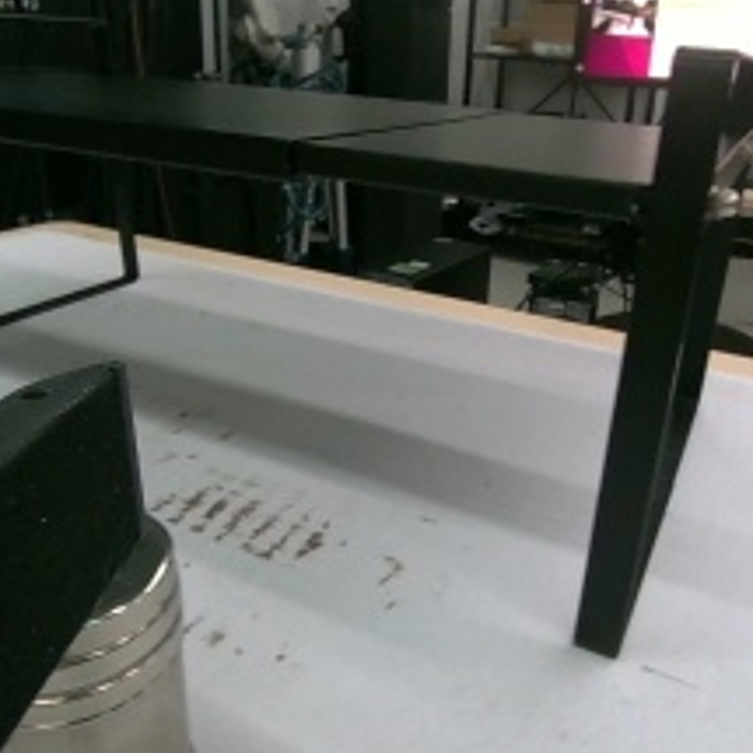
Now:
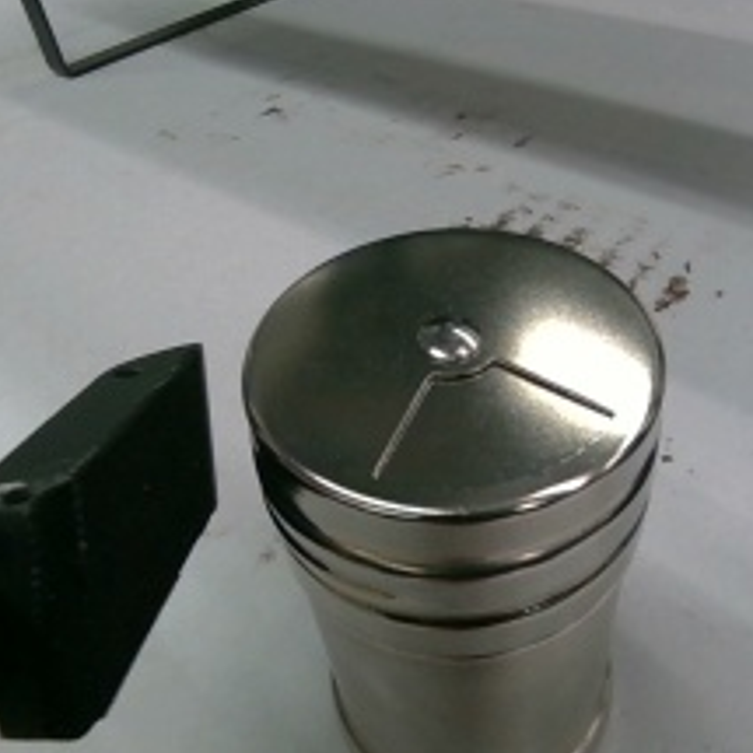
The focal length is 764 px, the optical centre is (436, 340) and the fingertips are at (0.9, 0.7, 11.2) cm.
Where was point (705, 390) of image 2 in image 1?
[318, 609]
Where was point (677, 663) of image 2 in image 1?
out of view
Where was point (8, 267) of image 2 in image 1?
out of view
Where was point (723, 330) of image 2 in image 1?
[339, 568]
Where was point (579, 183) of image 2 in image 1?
[262, 466]
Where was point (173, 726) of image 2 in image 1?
out of view
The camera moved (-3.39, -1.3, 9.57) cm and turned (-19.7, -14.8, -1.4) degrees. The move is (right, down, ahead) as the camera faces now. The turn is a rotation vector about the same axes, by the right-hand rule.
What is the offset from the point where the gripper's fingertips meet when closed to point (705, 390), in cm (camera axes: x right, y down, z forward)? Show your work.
Match in image 1: (318, 609)
Lens distortion: small
With the camera's turn undone = (318, 609) rotated by (19.7, 14.8, 1.4) degrees = (516, 333)
Shift in x = 516 − 705 = -189 px
Pixels from centre = 516 − 436 = 80 px
Depth = (focal length × move right − pixels from centre × move ahead) ÷ shift = (764 × (-3.39) − 80 × 9.57) ÷ (-189) = (-2589.96 − 765.6) ÷ (-189) = -3355.56 ÷ (-189) = 17.8 cm
Right of the camera = (x − centre x) × depth ÷ focal length = (705 − 436) × 17.8 ÷ 764 = 6.3 cm
Down from the camera = (y − centre y) × depth ÷ focal length = (390 − 340) × 17.8 ÷ 764 = 1.2 cm
Offset = (right, down, depth) − fingertips = (6.3, 1.2, 17.8) − (0.9, 0.7, 11.2) = (5.4, 0.5, 6.6) cm
Between the fingers? no
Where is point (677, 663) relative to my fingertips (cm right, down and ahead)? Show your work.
Match in image 1: out of view, so can't triangulate
Depth by eye ≈ 12.9 cm
Right of the camera = (x − centre x) × depth ÷ focal length = (677 − 436) × 12.9 ÷ 764 = 4.1 cm
Down from the camera = (y − centre y) × depth ÷ focal length = (663 − 340) × 12.9 ÷ 764 = 5.5 cm
Offset = (right, down, depth) − fingertips = (4.1, 5.5, 12.9) − (0.9, 0.7, 11.2) = (3.2, 4.8, 1.7) cm
Between the fingers? no
